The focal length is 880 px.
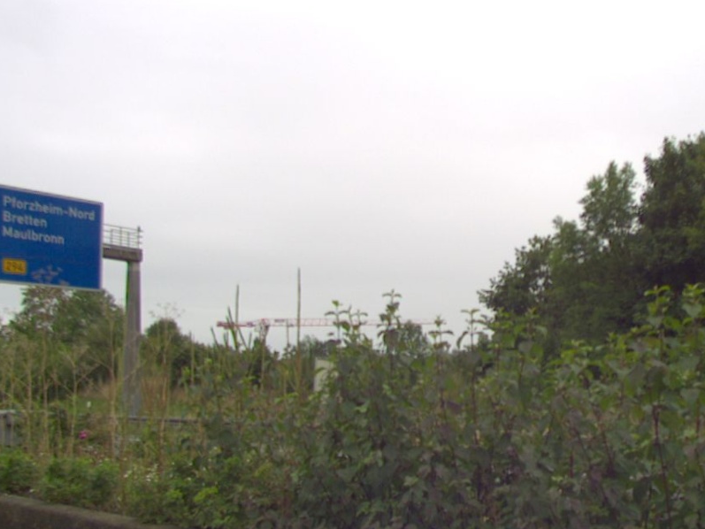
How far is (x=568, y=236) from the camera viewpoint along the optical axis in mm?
35496

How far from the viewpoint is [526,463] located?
3444mm

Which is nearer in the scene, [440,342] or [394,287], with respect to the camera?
[440,342]

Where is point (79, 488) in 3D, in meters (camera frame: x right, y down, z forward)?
(-1.58, 1.28, 5.22)

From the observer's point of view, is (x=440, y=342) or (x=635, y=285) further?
(x=635, y=285)

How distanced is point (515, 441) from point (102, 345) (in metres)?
58.1

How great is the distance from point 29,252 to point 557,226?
2393 cm

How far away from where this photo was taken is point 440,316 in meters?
3.51

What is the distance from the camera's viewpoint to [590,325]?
3403 centimetres

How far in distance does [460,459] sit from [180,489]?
256 cm

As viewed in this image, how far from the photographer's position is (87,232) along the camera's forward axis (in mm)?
44229

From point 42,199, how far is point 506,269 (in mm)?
22512

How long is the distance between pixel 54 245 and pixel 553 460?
42421mm

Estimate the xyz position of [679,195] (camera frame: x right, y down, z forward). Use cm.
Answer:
(1265, -261, 3342)

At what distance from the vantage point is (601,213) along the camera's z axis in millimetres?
34914

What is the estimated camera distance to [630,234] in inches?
1435

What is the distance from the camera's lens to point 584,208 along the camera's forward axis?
3579 cm

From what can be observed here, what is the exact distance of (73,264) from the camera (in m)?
43.6

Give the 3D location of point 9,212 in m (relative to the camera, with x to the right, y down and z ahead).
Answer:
(-15.22, -2.13, 41.82)

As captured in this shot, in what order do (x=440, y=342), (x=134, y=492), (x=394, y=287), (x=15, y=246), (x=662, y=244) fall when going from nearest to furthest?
(x=440, y=342)
(x=394, y=287)
(x=134, y=492)
(x=662, y=244)
(x=15, y=246)

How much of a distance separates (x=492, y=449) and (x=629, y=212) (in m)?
33.7

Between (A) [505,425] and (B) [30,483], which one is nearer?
(A) [505,425]

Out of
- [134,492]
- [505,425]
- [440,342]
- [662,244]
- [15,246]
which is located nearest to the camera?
[505,425]
